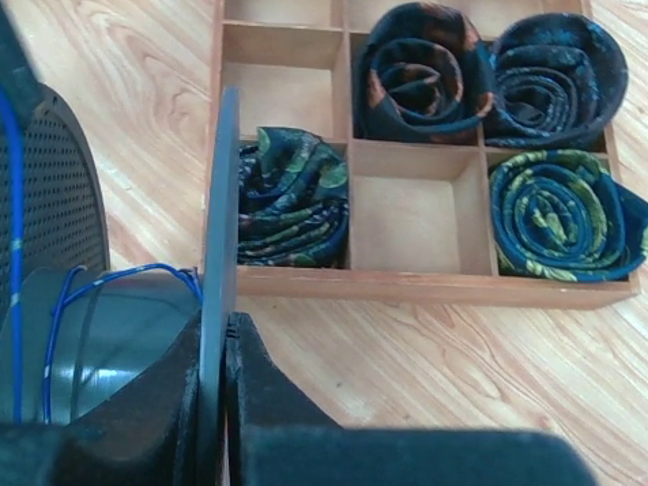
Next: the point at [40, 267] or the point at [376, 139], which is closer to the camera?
the point at [40, 267]
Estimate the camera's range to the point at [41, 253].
172 mm
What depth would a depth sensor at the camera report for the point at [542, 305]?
397 mm
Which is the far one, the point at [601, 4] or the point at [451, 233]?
the point at [601, 4]
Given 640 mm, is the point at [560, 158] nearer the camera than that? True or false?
true
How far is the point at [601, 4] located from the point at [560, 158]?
197 mm
